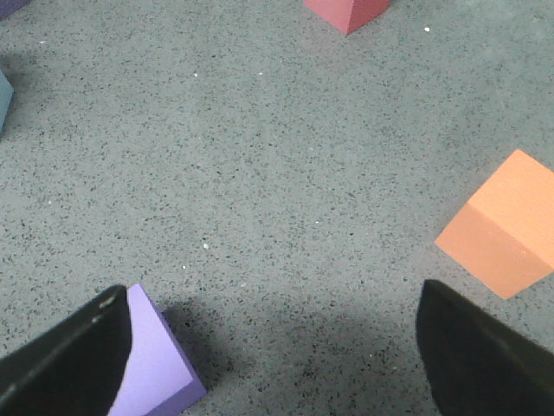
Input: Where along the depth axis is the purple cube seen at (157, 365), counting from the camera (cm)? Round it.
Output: The depth of the purple cube seen at (157, 365) is 21 cm.
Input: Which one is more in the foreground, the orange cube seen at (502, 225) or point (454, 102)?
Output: The orange cube seen at (502, 225) and point (454, 102) differ in depth, and the closer of them is the orange cube seen at (502, 225).
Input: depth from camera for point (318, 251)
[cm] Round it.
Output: The depth of point (318, 251) is 31 cm.
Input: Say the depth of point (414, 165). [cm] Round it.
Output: The range from the camera to point (414, 165) is 35 cm.
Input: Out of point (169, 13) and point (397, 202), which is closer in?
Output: For point (169, 13) versus point (397, 202), closer to the camera is point (397, 202).
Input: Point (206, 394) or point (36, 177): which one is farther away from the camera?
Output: Checking point (206, 394) against point (36, 177), the farther from the camera turns out to be point (36, 177).
